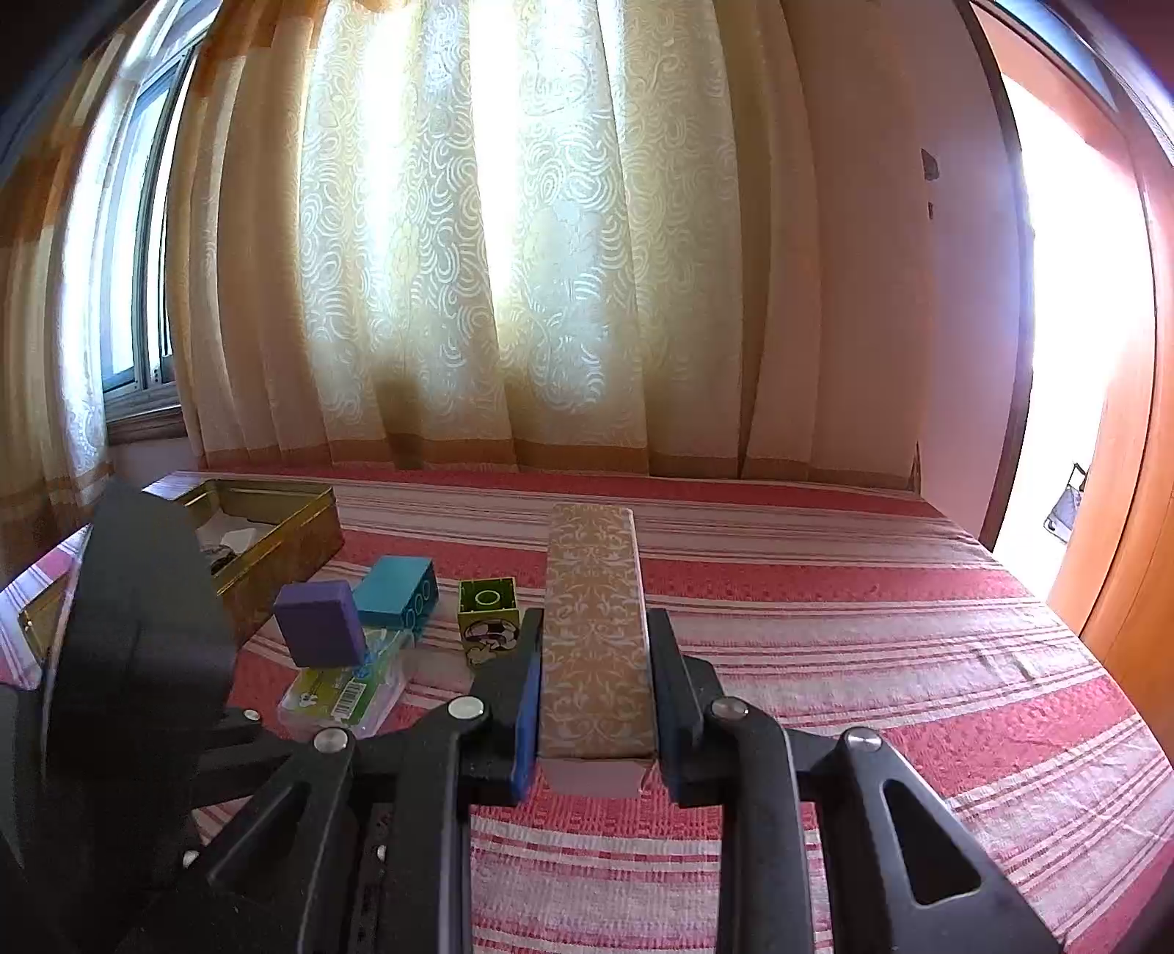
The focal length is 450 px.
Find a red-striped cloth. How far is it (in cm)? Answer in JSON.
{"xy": [833, 607], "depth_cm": 28.3}
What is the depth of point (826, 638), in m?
0.254
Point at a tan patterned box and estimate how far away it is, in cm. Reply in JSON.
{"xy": [596, 737], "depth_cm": 8.4}
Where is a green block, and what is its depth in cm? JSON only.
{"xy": [486, 610], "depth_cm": 22.4}
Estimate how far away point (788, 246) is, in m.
0.374
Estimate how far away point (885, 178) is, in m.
0.322
